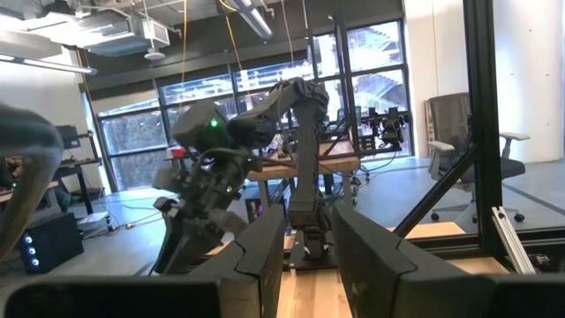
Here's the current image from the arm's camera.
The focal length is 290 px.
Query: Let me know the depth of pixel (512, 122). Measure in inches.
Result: It's 138.6 inches away.
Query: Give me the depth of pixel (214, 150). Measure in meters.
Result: I'd say 0.393 meters.
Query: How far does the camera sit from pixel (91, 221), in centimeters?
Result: Maybe 375.1 centimeters.
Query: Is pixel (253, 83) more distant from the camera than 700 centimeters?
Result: No.
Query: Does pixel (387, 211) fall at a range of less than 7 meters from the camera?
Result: Yes.
